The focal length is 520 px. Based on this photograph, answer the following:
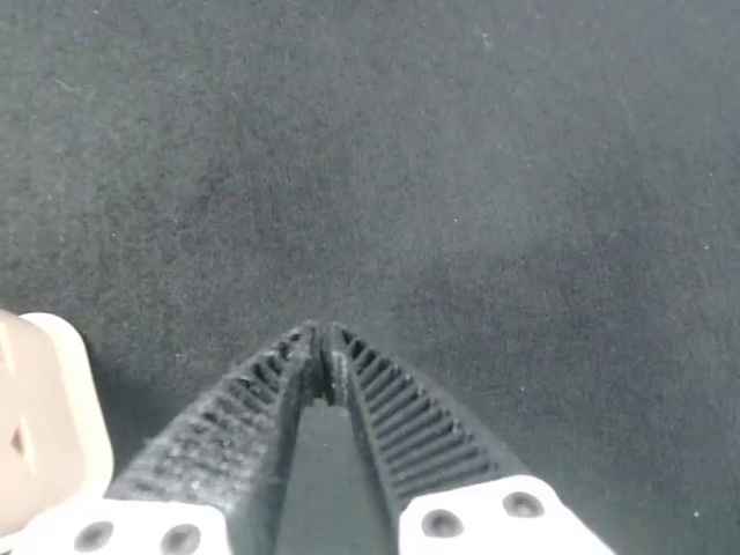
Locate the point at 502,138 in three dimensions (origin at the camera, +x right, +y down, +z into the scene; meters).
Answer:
(0.058, -0.055, 0.221)

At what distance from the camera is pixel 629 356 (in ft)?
0.666

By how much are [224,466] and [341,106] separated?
0.167 metres

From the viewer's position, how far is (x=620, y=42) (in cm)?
23.4

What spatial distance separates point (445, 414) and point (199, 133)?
0.536 feet

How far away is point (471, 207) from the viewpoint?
8.38 inches

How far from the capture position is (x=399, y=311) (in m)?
0.201

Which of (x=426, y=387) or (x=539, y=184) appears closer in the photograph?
(x=426, y=387)

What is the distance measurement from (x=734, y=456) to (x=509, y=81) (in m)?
0.172

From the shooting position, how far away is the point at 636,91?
0.228 m

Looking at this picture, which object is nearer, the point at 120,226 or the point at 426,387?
the point at 426,387

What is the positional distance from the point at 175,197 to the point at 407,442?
0.499ft

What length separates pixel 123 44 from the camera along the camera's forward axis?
0.221 m

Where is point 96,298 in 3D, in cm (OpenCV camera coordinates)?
(-9.8, 1.1, 19.4)

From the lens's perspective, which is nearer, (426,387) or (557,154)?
(426,387)

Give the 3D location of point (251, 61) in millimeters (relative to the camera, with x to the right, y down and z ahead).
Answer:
(-47, -88, 222)

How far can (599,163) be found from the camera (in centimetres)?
22.1

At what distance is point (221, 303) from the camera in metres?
0.196

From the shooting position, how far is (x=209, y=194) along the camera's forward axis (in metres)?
0.207

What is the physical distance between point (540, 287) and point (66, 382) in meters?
0.174

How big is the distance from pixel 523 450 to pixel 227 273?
128 mm
